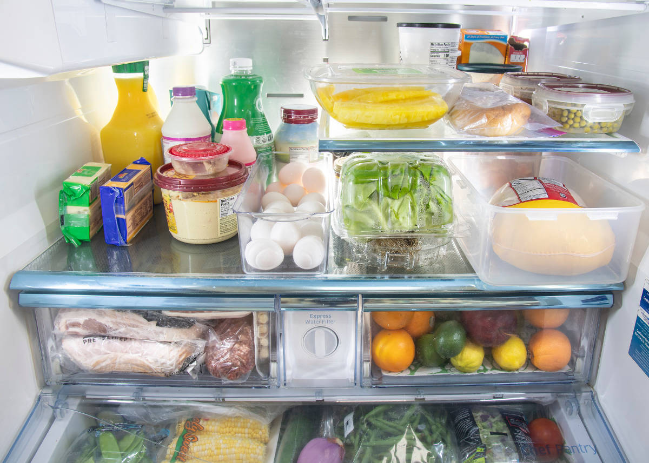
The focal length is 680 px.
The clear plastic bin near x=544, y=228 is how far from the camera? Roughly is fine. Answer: about 92 cm
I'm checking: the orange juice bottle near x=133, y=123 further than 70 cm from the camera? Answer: yes
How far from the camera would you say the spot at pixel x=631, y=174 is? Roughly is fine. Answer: about 99 cm
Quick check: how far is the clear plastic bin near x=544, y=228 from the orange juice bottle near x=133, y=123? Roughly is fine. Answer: about 71 cm
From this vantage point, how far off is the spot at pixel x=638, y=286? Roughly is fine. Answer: about 96 cm
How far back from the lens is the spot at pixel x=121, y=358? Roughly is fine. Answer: about 102 cm
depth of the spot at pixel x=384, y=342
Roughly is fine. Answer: about 103 cm
